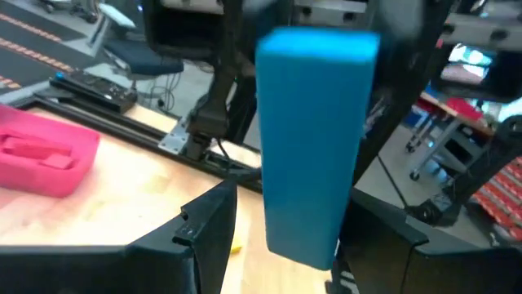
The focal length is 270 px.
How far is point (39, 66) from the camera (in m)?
2.024
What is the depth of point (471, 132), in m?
2.960
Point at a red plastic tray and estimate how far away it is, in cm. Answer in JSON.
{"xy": [46, 170], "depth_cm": 39.7}
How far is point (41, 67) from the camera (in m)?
2.024
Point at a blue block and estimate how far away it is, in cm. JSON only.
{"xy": [314, 61], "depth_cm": 5.2}
